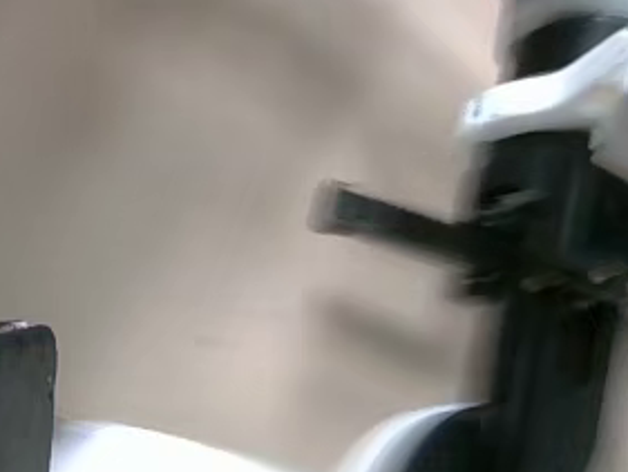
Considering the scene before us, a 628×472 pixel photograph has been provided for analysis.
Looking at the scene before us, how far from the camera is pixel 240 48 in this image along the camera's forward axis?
0.275m

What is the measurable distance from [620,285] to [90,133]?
139mm

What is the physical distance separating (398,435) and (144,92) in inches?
4.66

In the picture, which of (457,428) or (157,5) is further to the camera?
(157,5)

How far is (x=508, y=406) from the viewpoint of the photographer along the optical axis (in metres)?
0.202

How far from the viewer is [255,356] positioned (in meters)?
0.223

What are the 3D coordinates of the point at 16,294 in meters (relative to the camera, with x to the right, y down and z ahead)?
(-0.070, 0.014, 0.202)

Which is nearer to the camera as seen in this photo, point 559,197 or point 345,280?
point 559,197

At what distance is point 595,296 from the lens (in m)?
0.199

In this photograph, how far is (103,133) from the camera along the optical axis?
23.7 centimetres

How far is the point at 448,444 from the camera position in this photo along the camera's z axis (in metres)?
0.207

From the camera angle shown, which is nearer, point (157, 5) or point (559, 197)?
point (559, 197)

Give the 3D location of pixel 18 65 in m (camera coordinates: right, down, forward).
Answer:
(-0.080, -0.046, 0.235)

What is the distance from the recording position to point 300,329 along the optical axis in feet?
0.767

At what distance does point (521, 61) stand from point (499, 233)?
0.051 meters

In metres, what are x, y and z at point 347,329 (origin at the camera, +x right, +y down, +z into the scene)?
(0.009, 0.026, 0.241)

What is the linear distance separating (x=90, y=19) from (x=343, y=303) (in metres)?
0.110

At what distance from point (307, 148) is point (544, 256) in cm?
9.5

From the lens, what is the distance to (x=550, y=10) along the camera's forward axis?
0.760 feet

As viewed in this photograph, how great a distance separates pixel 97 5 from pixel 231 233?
0.081 m

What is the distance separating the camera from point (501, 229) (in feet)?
0.694
